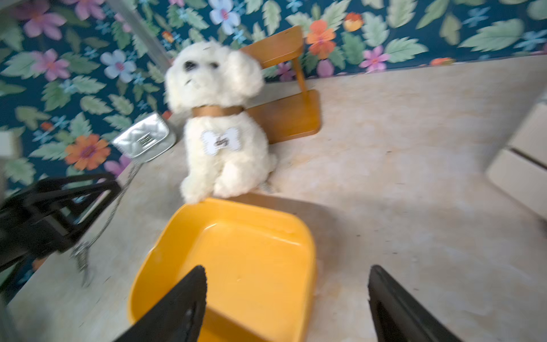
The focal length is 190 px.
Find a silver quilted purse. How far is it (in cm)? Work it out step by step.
Position in the image: (149, 138)
Endpoints: (125, 155), (167, 124)
Size in pixels = √((167 - 125)² + (155 - 124)²) = 52 px
True size ≈ 14.3 cm
Depth = focal length × true size / size in pixels = 190 × 14.3 / 52 = 52.2 cm
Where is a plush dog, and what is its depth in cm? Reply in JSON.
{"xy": [213, 76], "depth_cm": 27.2}
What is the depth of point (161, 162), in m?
0.549
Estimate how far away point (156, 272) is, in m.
0.273
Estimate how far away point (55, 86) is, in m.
0.513
